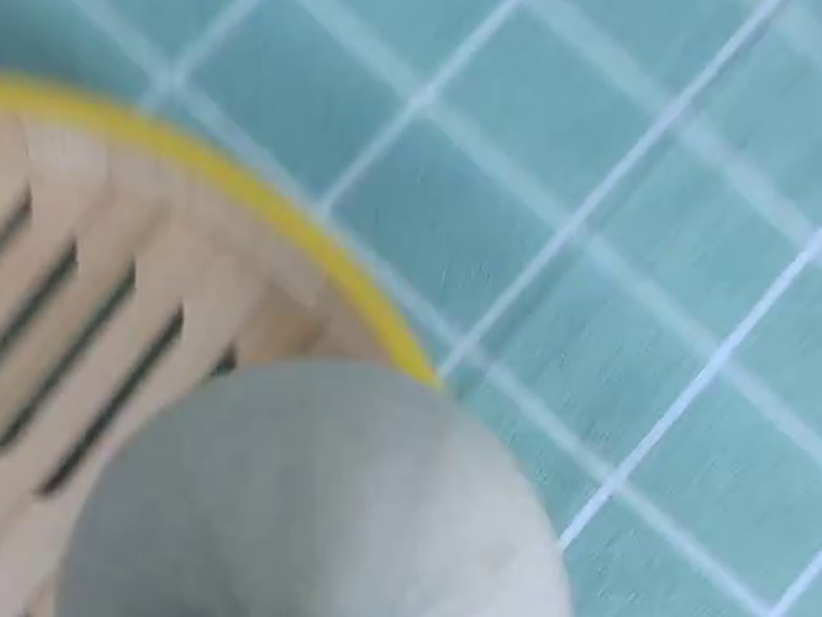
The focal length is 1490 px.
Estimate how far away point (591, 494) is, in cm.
36.5
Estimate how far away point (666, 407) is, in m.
0.37
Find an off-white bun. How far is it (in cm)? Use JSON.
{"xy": [316, 528], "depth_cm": 11.8}
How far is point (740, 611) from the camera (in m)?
0.36
